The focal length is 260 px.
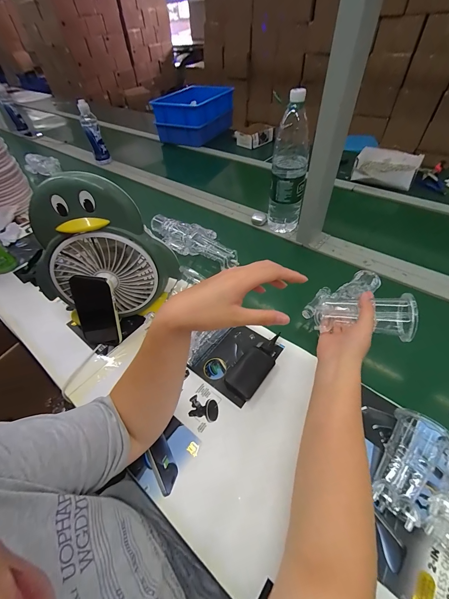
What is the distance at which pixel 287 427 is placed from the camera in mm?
385

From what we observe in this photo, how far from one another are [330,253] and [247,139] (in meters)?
0.795

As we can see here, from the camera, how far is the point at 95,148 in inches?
45.20

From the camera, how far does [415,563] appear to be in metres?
0.309

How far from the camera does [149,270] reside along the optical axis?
486 mm

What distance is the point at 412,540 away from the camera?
1.050ft

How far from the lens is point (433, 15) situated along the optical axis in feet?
5.832

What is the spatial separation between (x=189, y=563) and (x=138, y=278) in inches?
17.42

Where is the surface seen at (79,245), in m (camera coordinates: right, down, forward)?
(-0.243, -0.090, 0.430)

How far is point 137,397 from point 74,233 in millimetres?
275

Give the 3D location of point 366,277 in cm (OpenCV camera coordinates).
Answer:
(31.0, -4.7, 56.5)

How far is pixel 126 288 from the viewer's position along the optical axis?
49.8 centimetres

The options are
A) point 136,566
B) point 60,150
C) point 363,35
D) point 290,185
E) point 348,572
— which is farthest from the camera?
point 60,150

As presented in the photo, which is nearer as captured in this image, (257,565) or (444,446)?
(257,565)

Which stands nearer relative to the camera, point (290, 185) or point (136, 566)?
point (136, 566)

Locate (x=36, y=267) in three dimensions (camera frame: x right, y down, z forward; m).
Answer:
(-0.479, -0.081, 0.652)

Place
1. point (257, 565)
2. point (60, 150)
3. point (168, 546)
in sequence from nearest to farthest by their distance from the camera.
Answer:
point (257, 565) → point (168, 546) → point (60, 150)

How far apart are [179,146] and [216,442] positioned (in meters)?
1.397

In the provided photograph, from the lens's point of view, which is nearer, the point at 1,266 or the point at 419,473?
the point at 419,473

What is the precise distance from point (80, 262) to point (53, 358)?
0.859ft

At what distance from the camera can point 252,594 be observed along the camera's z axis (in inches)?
11.49

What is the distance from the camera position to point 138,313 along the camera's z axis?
550 mm

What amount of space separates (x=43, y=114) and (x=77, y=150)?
4.114 feet
